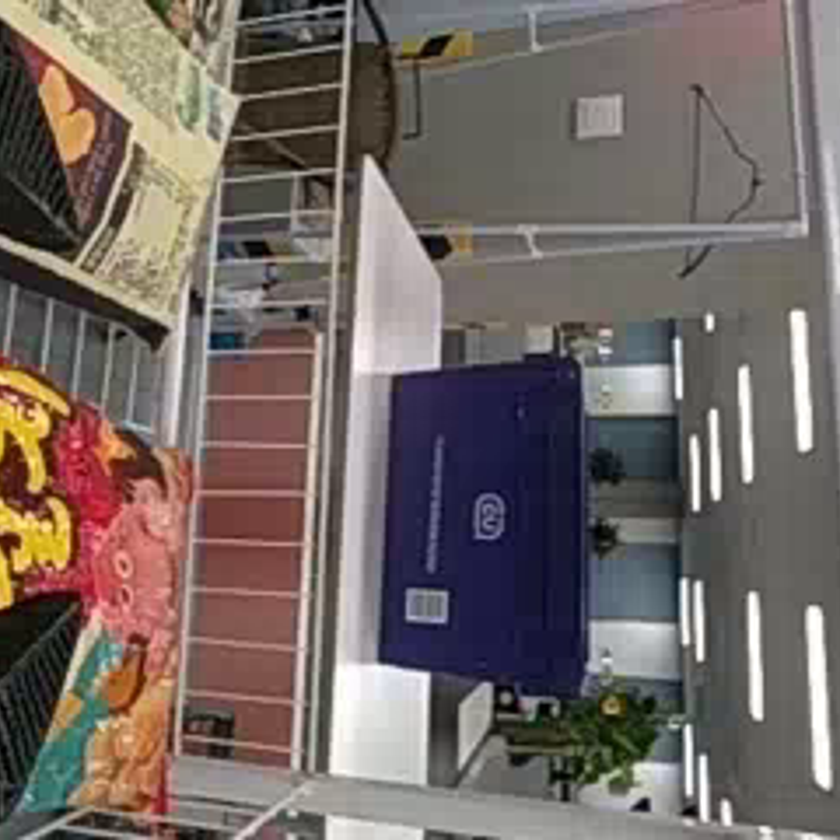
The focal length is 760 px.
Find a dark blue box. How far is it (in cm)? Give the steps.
Position in the image: (488, 481)
Edges: (483, 369), (483, 677)
Span in pixels = 677 − 369 = 308 px
Real span ≈ 49.5 cm
Distance = focal length × real span ÷ span in pixels = 760 × 49.5 ÷ 308 = 122.1 cm
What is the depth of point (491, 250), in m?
2.23
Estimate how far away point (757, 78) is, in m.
2.04
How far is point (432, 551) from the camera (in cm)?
125.0
